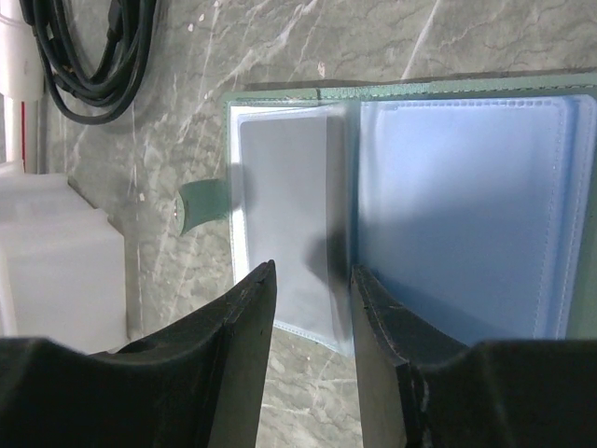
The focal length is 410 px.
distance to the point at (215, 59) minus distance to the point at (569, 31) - 10.4 centimetres.
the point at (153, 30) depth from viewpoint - 23.4 centimetres.
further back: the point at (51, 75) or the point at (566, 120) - The point at (51, 75).
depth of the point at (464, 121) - 11.3 centimetres.
